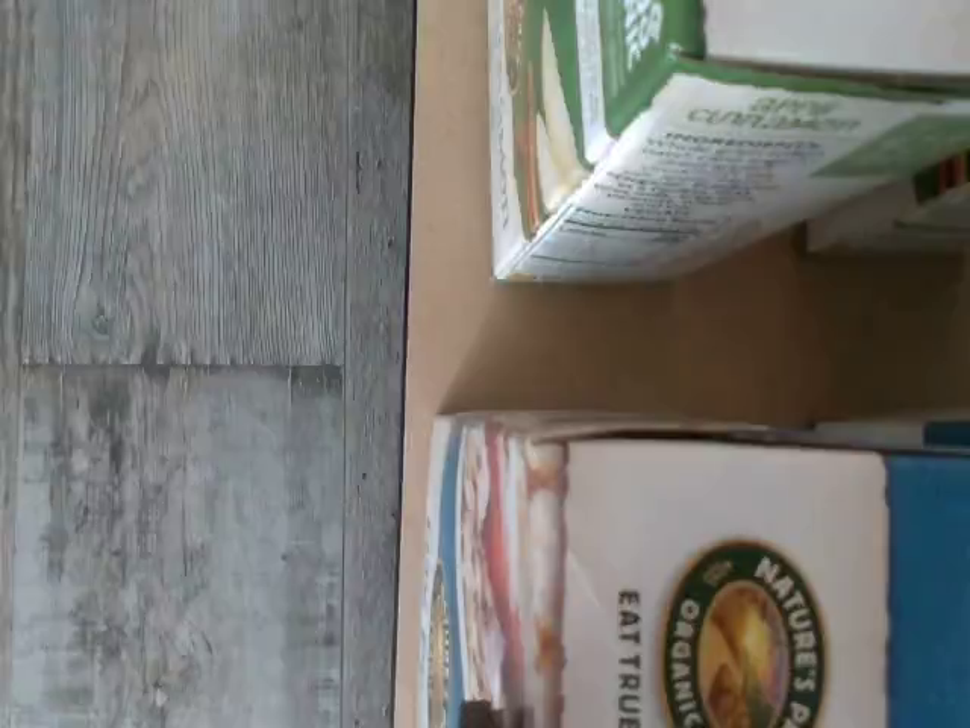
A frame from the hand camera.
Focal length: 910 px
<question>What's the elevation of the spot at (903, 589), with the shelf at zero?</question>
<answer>Its height is 19.9 cm.</answer>
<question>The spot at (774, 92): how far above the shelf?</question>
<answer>Its height is 19.6 cm.</answer>
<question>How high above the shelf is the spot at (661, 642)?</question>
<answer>Its height is 20.3 cm.</answer>
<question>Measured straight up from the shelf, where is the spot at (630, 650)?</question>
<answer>It's 20.4 cm up.</answer>
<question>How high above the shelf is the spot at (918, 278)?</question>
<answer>It's 0.0 cm up.</answer>
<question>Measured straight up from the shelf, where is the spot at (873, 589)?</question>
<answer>Its height is 20.0 cm.</answer>
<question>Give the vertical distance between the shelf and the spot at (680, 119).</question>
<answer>Its height is 18.4 cm.</answer>
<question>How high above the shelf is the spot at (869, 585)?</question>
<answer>It's 20.0 cm up.</answer>
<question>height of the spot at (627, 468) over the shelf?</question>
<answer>Its height is 20.4 cm.</answer>
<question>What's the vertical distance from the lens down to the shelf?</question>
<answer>It's 31.5 cm up.</answer>
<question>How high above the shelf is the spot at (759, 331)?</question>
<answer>Its height is 0.0 cm.</answer>
